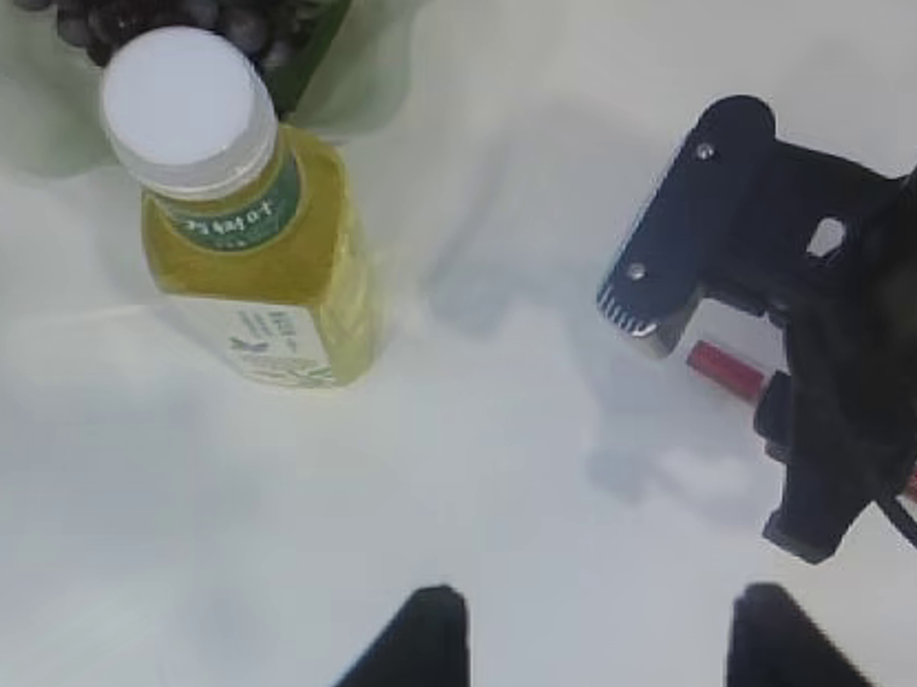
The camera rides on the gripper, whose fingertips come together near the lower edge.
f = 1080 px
Input: left/right distance from the fingertips to the bottle located at (253, 244)
Output: Approximately 10.1 cm left.
Input: How deep is the bottle located at (253, 244) relative to the fingertips, in the gripper's pointing direction?
Output: About 21.2 cm along the axis.
